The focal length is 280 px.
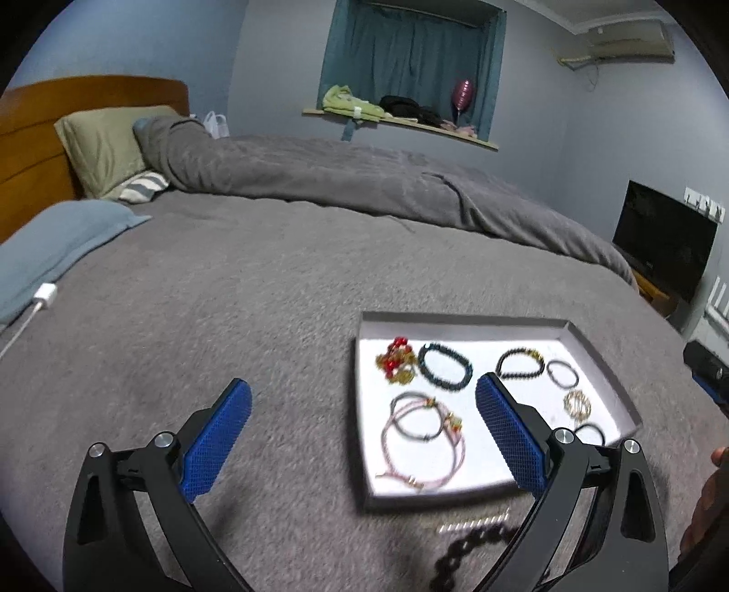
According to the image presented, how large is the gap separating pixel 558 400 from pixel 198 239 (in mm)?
612

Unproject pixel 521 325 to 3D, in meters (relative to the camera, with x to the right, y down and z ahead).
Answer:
(0.196, 0.030, 0.311)

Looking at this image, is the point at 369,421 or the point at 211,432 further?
the point at 369,421

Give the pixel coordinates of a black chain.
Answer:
(457, 548)

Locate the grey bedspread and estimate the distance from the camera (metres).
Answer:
(255,292), 0.344 metres

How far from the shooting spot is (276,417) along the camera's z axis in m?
0.20

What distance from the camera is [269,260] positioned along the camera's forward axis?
0.42 metres

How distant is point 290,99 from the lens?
1733 mm

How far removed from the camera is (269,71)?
1.58 meters

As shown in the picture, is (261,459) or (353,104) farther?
(353,104)

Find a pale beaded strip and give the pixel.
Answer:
[474, 523]

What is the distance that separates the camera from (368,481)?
138mm

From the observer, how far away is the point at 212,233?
0.49 metres

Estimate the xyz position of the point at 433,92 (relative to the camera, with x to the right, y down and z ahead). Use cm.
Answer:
(67.6, -206.1, 215.3)

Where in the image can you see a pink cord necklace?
(422, 444)

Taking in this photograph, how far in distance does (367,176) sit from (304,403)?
661 millimetres

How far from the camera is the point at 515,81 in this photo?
1.57m

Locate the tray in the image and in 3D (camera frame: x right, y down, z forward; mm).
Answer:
[460, 319], at (108, 21, 302)

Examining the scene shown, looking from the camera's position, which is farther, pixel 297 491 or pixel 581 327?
pixel 581 327

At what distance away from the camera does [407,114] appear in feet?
6.17

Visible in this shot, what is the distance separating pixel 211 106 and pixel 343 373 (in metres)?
2.19

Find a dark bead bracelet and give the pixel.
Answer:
(444, 367)

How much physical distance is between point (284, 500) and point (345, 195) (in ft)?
2.27
